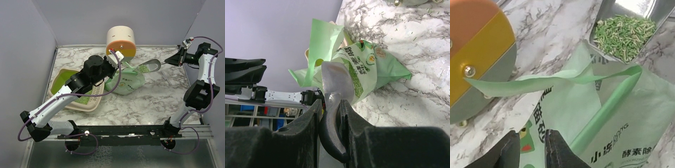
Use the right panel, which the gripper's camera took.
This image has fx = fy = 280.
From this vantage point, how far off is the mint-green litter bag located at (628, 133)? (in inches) Approx. 12.5 inches.
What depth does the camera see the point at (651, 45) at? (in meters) Approx. 0.592 meters.
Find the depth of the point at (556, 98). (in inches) Approx. 13.1 inches.
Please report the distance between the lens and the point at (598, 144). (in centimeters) Approx. 26.7 centimeters.
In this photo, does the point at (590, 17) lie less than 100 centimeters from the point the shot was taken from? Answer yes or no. Yes.
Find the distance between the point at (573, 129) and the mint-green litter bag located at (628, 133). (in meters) Approx. 0.067 meters.
